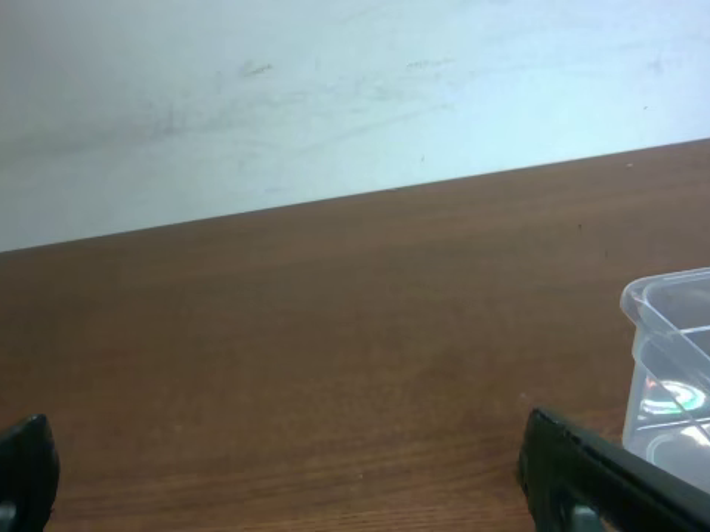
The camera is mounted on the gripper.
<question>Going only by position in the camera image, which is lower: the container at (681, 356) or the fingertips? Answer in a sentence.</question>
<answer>In the camera image, the fingertips appear lower than the container at (681, 356).</answer>
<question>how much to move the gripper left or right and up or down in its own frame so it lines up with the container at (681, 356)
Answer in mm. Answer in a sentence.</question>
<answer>To center the container at (681, 356) on the tool axis, the gripper moves 153mm right and 41mm down.</answer>
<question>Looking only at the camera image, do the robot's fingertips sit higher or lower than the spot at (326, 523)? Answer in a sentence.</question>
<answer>The robot's fingertips are higher in the camera image.</answer>
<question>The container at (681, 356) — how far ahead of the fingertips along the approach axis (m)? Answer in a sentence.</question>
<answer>In the pointing direction, the distance still to close between the jaws and the container at (681, 356) is 0.081m.</answer>
